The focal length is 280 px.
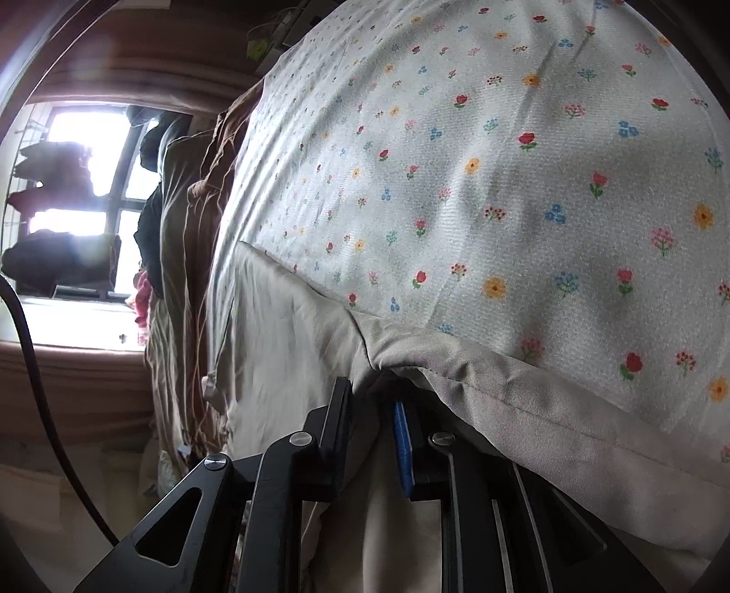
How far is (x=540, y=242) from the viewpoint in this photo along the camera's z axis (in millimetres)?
76

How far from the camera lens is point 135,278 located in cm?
132.7

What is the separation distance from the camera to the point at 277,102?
0.320 m

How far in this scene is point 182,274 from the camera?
655 mm

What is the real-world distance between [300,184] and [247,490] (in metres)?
0.233

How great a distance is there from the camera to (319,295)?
17.3 cm

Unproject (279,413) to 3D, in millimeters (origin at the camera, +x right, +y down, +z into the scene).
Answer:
(-78, 86, 226)

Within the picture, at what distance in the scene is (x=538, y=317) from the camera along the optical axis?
77 millimetres

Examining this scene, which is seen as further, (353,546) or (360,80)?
(360,80)

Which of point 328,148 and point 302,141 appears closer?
point 328,148

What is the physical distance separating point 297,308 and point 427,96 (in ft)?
0.497

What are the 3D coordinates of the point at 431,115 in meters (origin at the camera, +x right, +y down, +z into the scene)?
(0.031, -0.099, 0.112)

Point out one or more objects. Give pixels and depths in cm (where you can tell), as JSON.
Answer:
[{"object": "white floral sheet", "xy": [502, 159], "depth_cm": 8.4}, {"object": "window", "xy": [86, 205]}]

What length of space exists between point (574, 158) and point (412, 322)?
0.093 meters

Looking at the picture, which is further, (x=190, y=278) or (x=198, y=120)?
(x=198, y=120)

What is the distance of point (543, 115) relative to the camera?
2.65 inches

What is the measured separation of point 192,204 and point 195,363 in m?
0.431

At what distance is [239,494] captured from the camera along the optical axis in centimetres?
6.4
